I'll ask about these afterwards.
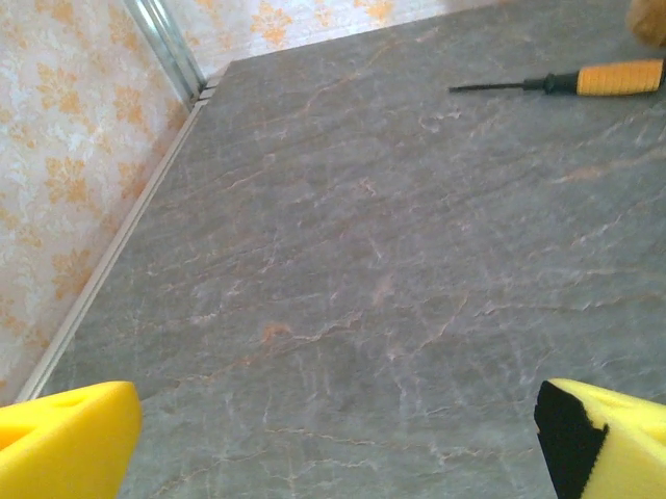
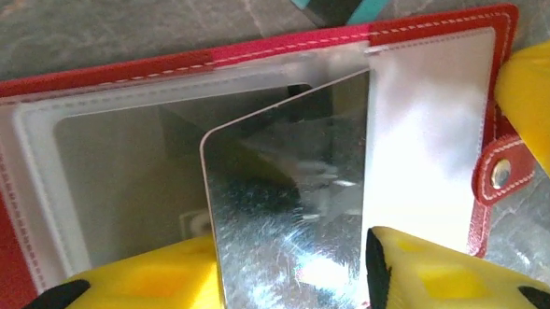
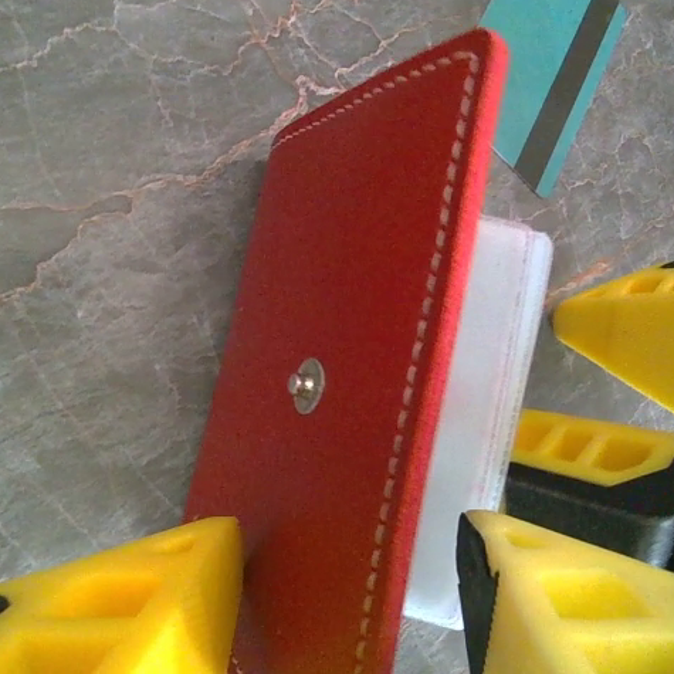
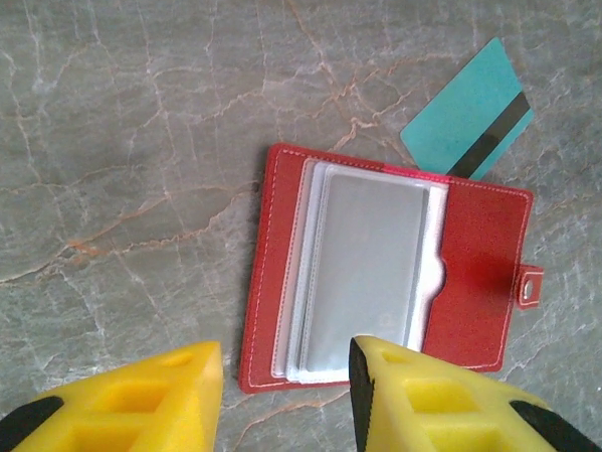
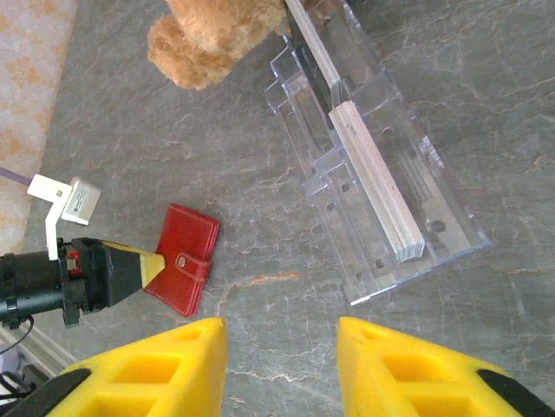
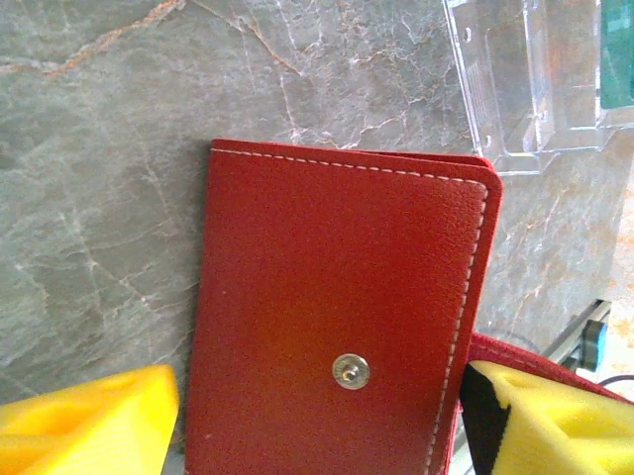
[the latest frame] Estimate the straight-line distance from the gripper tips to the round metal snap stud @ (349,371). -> 8 mm
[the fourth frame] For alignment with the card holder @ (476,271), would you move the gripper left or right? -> right
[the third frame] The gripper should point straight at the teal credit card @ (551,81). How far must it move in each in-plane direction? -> right 68 mm, then up 67 mm
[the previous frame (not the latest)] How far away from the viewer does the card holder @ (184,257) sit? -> 355 mm
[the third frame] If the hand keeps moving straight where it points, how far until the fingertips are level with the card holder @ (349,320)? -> 13 mm
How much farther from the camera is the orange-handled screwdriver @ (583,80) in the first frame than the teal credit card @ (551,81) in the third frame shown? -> 132 mm
